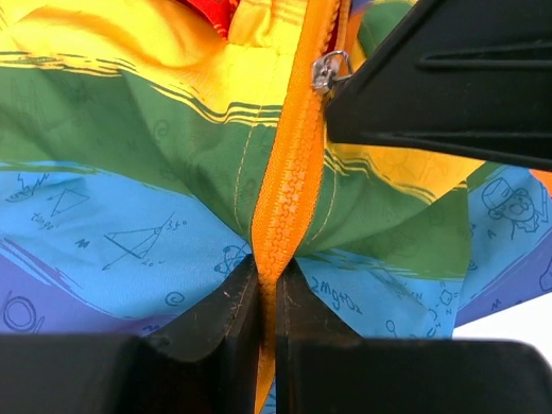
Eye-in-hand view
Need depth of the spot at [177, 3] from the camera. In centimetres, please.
16.0
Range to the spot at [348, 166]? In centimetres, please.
13.9
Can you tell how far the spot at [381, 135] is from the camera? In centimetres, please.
11.4
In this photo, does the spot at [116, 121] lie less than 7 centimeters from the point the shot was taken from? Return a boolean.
False
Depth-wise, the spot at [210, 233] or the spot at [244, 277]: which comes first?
spot at [244, 277]
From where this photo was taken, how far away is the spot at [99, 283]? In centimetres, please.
16.0
